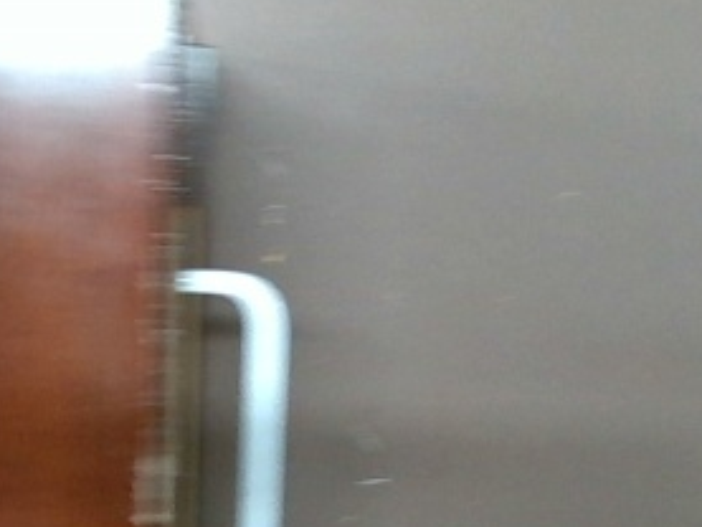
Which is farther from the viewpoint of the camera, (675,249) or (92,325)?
(675,249)

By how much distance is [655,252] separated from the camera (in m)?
0.507

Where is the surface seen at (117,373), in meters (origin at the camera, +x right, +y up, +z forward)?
(-0.066, -0.031, 0.273)

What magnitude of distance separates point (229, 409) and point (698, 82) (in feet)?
0.877

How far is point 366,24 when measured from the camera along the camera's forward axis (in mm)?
484

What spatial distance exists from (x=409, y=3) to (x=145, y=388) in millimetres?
274

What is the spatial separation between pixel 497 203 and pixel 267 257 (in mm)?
113

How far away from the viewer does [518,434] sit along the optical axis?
506 millimetres

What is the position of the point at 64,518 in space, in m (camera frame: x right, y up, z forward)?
(-0.084, -0.074, 0.274)

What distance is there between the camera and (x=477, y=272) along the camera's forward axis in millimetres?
498

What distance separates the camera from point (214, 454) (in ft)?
1.604

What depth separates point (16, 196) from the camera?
0.267m

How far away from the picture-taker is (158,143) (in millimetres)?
271

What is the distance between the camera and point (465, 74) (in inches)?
19.32

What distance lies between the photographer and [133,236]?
0.271 m

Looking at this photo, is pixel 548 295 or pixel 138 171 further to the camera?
pixel 548 295

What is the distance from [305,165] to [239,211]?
1.49 inches

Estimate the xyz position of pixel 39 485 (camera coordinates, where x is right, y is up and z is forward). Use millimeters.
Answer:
(-91, -64, 273)

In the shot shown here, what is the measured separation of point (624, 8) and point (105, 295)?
320 mm

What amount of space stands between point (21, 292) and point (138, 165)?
4.8cm

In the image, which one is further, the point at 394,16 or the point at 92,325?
the point at 394,16
